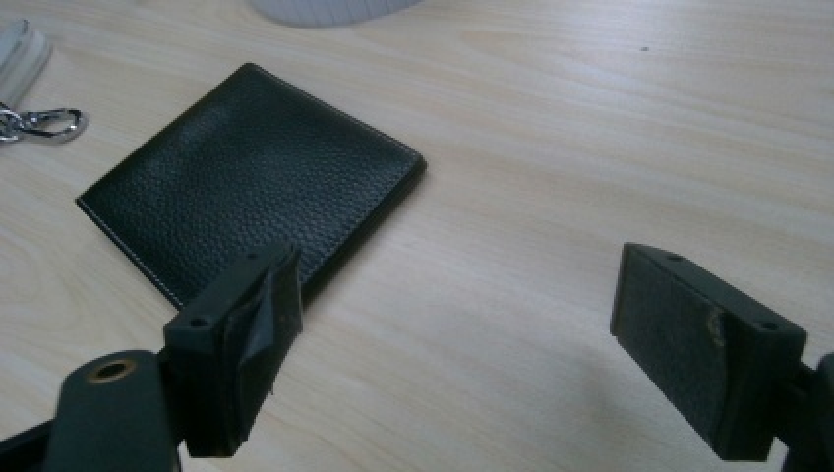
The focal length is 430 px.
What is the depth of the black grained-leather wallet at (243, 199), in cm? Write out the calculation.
True size ≈ 9.8 cm
Edges: (157, 283), (336, 110)
Size in the image = √((336 − 157)² + (283 − 110)²) = 249 px
Distance from the camera = focal length × true size / size in the image = 430 × 9.8 / 249 = 16.9 cm
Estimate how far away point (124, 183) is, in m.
0.185
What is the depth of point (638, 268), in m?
0.087
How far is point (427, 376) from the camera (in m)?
0.133
